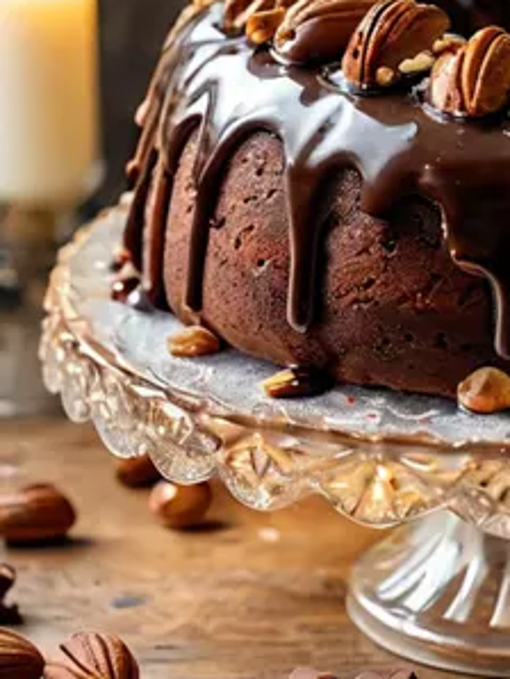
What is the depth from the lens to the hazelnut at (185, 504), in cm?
127.3
